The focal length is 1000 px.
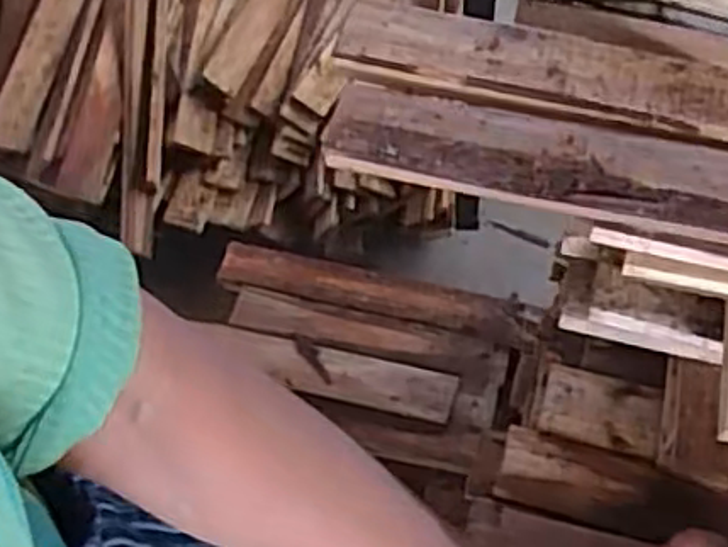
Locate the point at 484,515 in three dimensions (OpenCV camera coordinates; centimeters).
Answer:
(6.7, 13.4, 55.0)

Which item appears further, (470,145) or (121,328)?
(470,145)

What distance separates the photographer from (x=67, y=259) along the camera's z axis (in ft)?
1.153

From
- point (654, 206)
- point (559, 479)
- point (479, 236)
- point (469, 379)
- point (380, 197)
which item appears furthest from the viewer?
point (479, 236)

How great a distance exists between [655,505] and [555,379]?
0.089 m

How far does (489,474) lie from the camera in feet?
1.811

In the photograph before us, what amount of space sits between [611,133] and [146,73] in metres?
1.561

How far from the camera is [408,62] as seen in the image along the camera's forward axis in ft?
1.583

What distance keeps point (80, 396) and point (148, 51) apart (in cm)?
167.1

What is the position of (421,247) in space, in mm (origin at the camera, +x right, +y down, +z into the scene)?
(128, -58, 2212)

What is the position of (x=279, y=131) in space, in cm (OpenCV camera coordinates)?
(-16.2, -27.1, 192.1)

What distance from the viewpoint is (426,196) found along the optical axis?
1776mm

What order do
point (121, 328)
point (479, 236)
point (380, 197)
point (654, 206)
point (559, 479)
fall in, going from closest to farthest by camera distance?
point (121, 328)
point (654, 206)
point (559, 479)
point (380, 197)
point (479, 236)

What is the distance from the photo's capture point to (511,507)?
0.538m

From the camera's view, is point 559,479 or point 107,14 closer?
point 559,479

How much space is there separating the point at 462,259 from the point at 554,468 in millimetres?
1654

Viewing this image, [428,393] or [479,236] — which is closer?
[428,393]

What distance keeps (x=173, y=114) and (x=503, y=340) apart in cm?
82.2

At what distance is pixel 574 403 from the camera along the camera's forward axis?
0.562 metres

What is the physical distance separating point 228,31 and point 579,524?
167.1 cm

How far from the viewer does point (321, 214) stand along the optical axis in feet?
6.349

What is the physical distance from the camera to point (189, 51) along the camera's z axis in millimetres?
2044

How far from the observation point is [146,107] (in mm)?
1899
